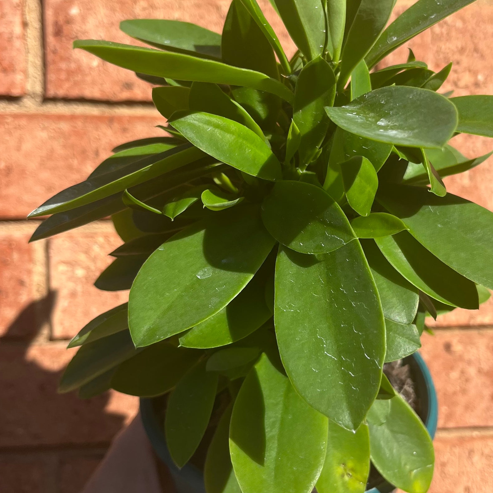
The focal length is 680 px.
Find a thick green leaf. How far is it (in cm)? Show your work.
Position in the image: (181, 67)
Edges: (72, 45), (291, 92)
Apparent span = √((291 - 72)² + (92 - 45)²) = 224 px
Physical span ≈ 8.0 cm
Depth = focal length × physical span / apparent span = 680 × 8.0 / 224 = 24.3 cm
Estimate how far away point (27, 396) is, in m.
0.507
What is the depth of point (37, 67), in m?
0.473
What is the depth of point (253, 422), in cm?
29.7
